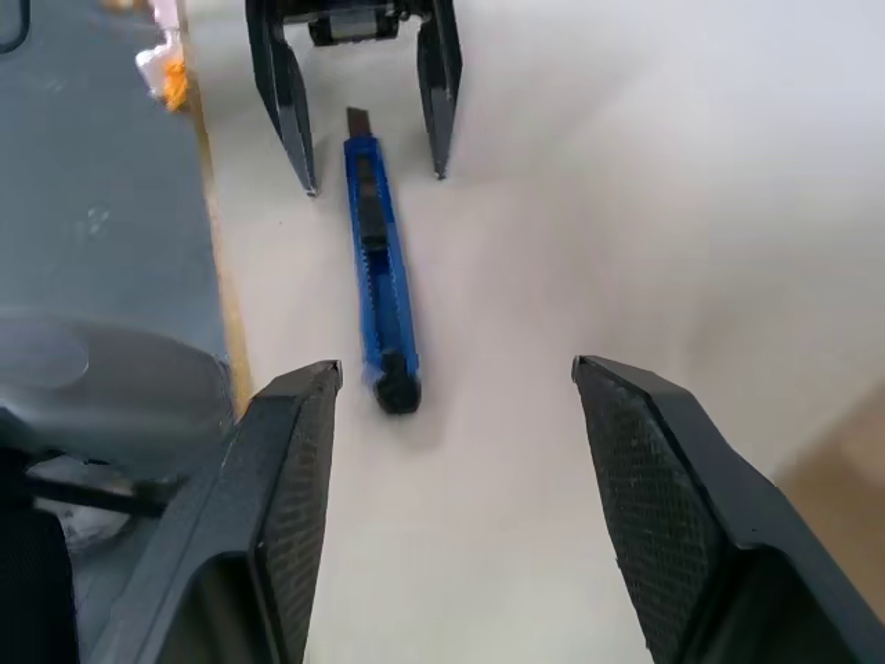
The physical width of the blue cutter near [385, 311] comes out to 0.6 in.
